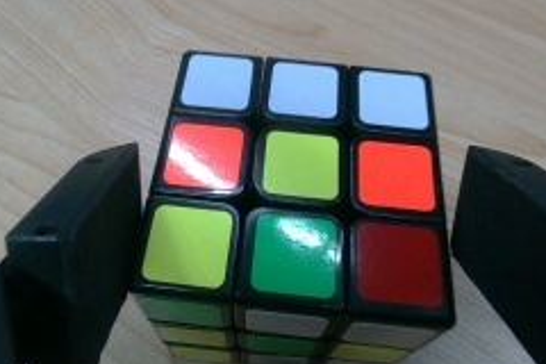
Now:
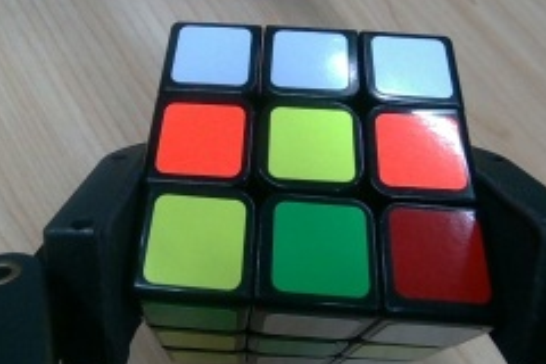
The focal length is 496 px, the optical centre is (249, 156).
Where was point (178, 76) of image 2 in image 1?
moved
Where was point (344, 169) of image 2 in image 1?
moved
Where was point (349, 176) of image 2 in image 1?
moved
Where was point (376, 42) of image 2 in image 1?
moved
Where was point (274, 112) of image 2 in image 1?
moved
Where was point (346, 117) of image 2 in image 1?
moved
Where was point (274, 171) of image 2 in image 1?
moved
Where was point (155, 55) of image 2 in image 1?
out of view
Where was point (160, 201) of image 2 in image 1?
moved
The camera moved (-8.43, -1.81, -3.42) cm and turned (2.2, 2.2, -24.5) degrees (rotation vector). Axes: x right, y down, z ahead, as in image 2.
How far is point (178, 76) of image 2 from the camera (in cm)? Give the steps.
In image 1: it moved, so can't triangulate
Estimated depth: about 8.2 cm
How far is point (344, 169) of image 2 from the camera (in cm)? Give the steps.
In image 1: it moved, so can't triangulate
Estimated depth: about 7.3 cm
